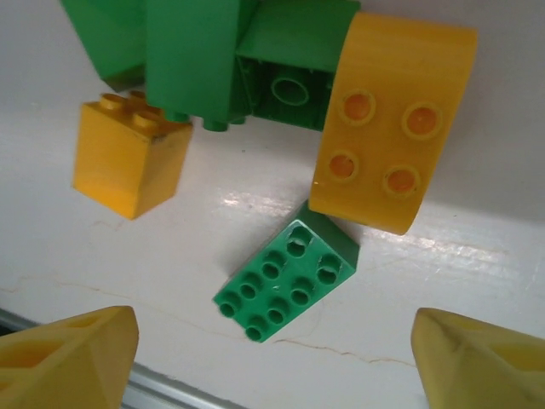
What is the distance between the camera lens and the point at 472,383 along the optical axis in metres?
0.068

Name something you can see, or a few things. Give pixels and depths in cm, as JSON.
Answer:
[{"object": "flat green brick", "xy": [285, 281], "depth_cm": 14.0}]

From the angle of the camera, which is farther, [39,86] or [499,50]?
[39,86]

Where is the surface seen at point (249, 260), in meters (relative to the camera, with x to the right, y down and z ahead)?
(-0.010, 0.026, 0.155)

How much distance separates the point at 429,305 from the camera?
145 mm

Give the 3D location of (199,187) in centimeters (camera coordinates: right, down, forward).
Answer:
(-3.4, -0.8, 16.0)

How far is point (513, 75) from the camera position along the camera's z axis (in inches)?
4.19

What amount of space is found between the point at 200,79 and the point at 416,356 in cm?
10.5

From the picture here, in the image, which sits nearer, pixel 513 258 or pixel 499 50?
pixel 499 50

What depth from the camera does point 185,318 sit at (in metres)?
0.197

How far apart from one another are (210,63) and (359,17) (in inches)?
1.79

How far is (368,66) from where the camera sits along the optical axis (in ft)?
0.279

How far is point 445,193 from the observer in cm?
12.6

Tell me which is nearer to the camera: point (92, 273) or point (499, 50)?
point (499, 50)

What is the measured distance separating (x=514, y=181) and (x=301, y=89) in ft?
0.269

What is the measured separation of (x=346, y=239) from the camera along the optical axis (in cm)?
14.1

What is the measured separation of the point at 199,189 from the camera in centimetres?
16.0

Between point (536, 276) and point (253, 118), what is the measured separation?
0.126m
